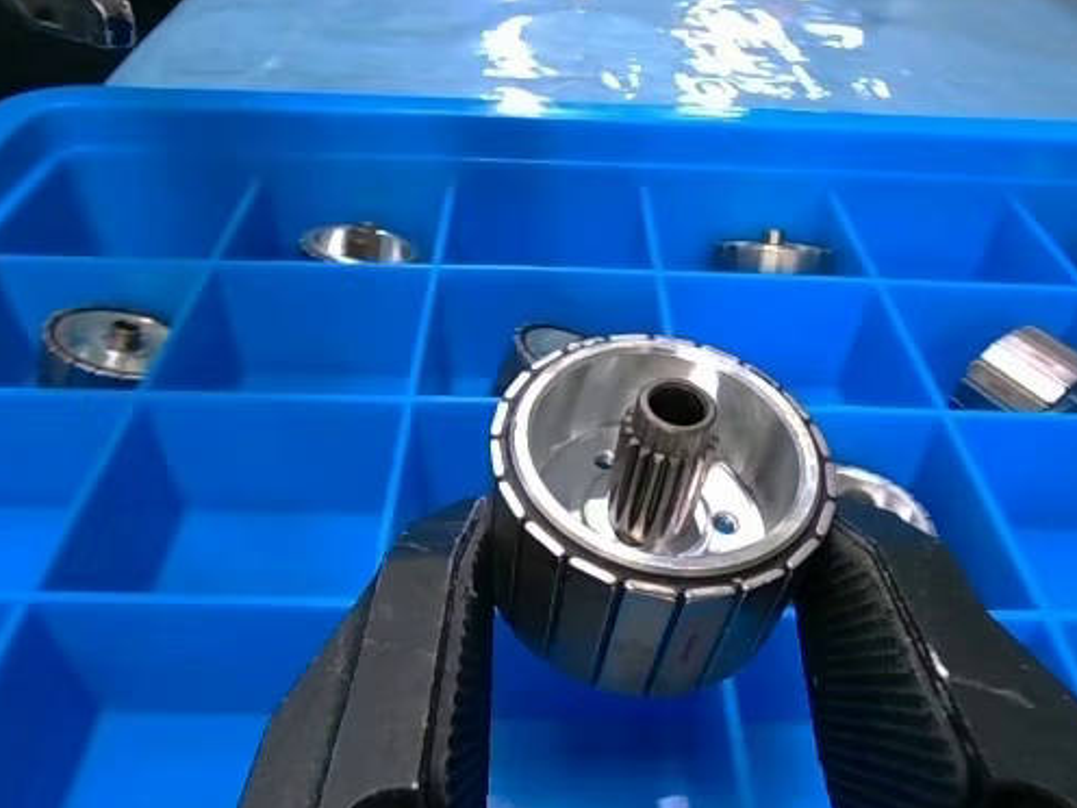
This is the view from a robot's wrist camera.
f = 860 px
Hey, how wide's the metal roller at [663, 496]? A rough figure will do. Write numbers in words. three centimetres
Depth estimate for the metal roller at [663, 496], please. A rough figure will do. Write numbers in words. eight centimetres
